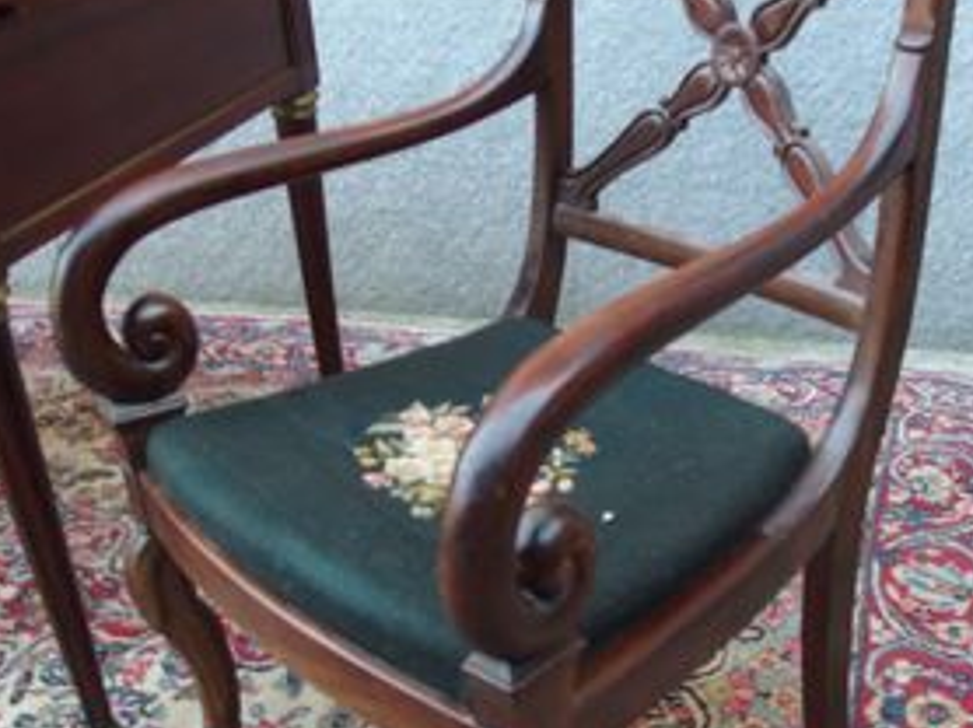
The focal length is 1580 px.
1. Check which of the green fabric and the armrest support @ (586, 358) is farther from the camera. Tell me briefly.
The green fabric is the more distant one.
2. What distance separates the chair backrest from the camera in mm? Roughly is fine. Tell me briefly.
The depth is 1259 mm.
